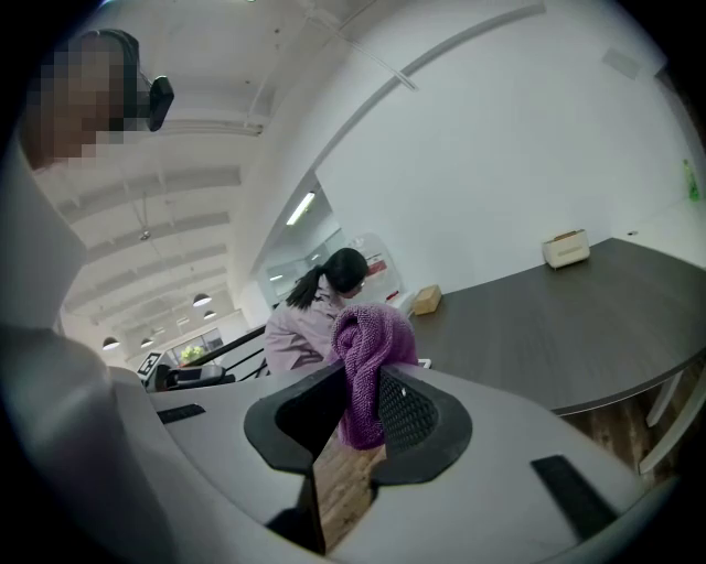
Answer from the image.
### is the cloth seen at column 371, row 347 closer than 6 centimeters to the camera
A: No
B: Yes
A: No

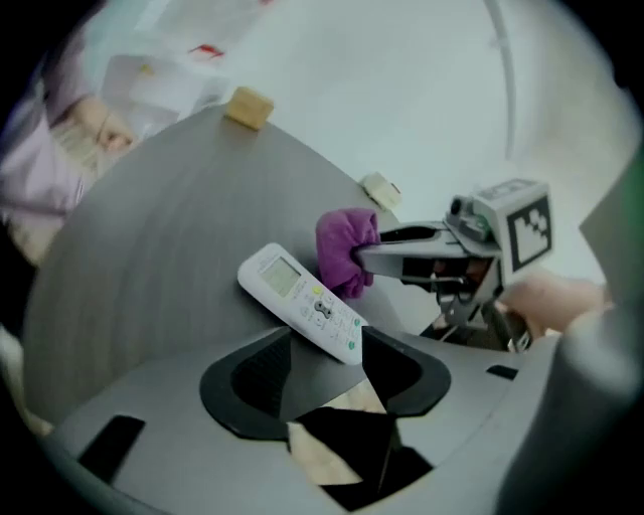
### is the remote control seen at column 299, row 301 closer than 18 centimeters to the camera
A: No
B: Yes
B: Yes

